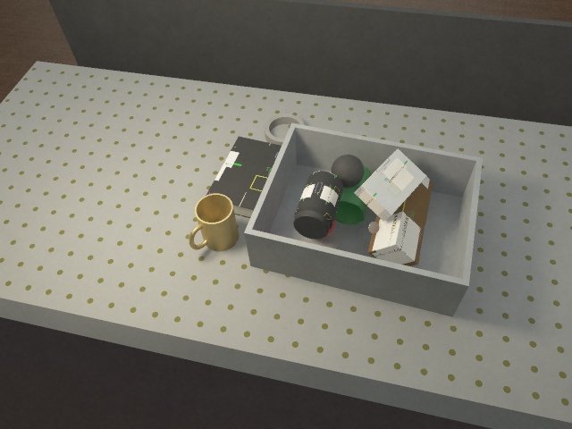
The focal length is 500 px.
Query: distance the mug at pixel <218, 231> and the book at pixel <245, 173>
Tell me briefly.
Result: It comes to 18.8 centimeters.
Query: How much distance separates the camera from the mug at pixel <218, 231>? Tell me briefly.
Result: I'd say 97.6 centimeters.
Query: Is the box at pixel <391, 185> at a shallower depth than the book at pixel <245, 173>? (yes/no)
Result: yes
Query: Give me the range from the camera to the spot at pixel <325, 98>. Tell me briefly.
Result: About 130.1 centimeters from the camera.
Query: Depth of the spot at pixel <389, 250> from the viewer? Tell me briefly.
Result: The camera is 92.8 centimeters from the spot at pixel <389, 250>.
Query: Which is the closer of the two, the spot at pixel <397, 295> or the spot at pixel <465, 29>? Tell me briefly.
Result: The nearer one is the spot at pixel <397, 295>.
